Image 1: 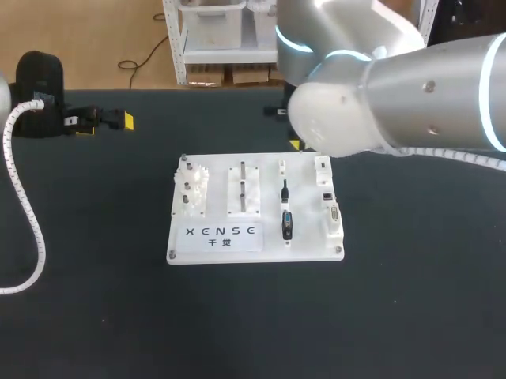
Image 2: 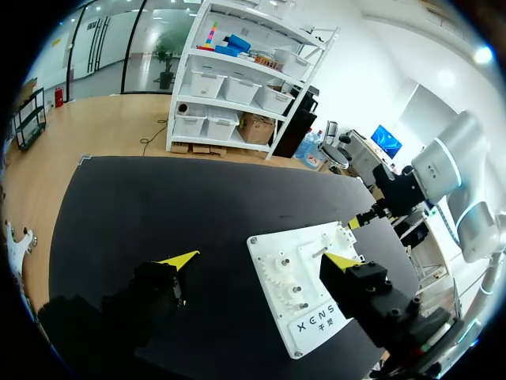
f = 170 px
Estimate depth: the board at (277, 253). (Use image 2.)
0.300 meters

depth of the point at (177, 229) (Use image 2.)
0.256 meters

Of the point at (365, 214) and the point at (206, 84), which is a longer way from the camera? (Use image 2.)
the point at (206, 84)

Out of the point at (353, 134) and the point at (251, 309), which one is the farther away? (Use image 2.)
the point at (353, 134)

